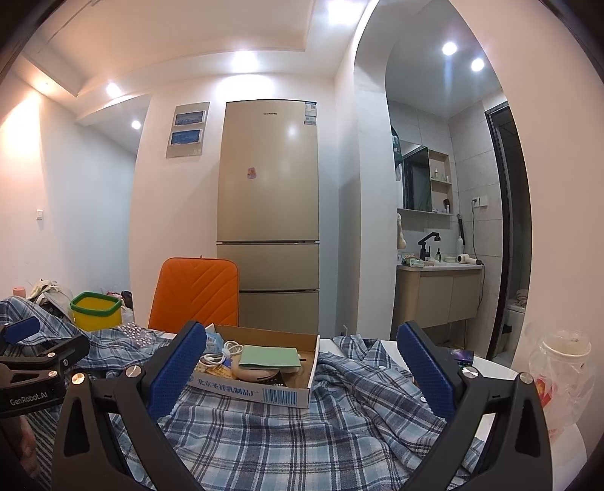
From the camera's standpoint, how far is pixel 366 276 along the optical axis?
4.172ft

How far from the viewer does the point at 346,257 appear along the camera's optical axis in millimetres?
1516

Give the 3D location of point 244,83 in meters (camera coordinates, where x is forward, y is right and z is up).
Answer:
(1.523, -0.489, 1.449)

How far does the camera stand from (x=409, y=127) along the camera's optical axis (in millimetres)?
1715

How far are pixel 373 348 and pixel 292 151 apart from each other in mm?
1020

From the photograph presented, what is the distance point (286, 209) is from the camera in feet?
3.704

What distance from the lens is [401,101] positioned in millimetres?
1681

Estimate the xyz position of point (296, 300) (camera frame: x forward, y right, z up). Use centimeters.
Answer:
(115.7, -2.9, -23.0)

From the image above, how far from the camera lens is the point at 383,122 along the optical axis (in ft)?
4.068

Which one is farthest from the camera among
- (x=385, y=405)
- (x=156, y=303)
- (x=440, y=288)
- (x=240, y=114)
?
(x=440, y=288)

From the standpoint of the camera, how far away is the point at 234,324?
2.167 ft

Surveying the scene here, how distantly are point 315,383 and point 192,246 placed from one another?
150.5 centimetres

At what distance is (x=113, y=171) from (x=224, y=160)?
2.687 m

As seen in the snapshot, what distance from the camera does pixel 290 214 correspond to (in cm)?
113.2

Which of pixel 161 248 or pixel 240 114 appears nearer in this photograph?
pixel 240 114

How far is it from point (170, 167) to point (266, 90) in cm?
99.8

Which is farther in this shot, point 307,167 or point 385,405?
point 307,167

